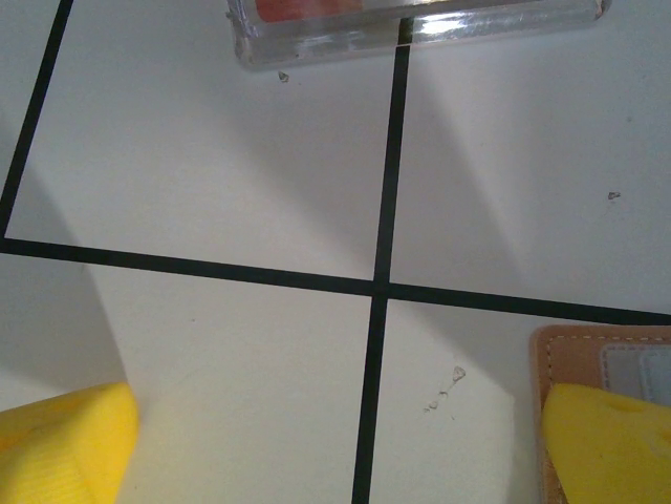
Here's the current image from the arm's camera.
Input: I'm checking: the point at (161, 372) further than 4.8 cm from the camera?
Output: yep
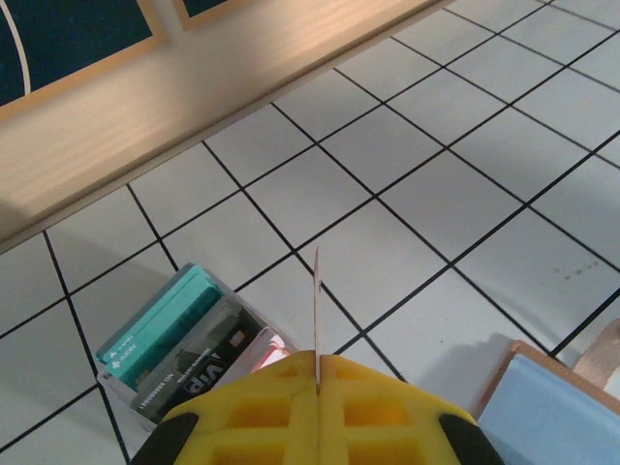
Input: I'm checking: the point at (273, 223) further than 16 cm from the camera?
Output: yep
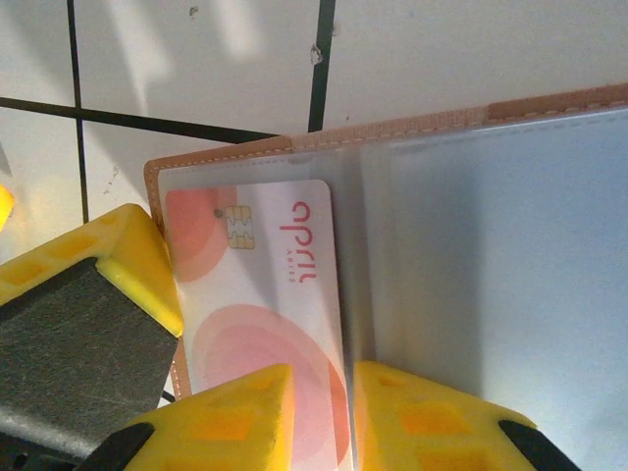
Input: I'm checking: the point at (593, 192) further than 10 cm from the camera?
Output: nope
